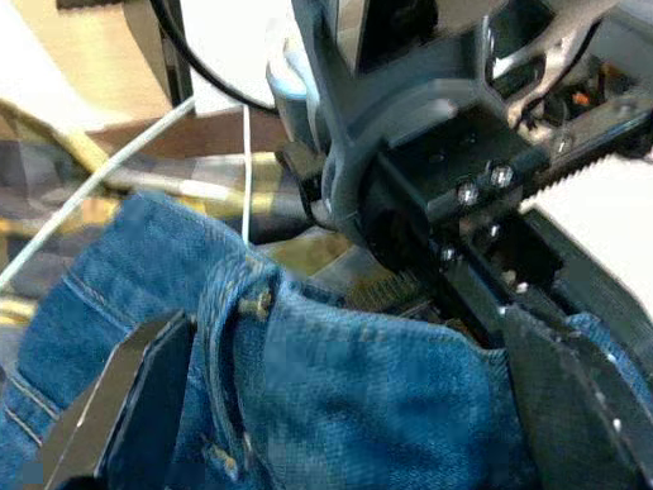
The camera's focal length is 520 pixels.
quick q: the denim waistband near (319, 374) under 40 mm from the cam? Answer yes or no.
Answer: No
Out of pixel (287, 248) and pixel (633, 299), which one is the farther away?
Answer: pixel (287, 248)
Does pixel (190, 220) appear deeper in the image than pixel (513, 380)? Answer yes or no.
Answer: Yes
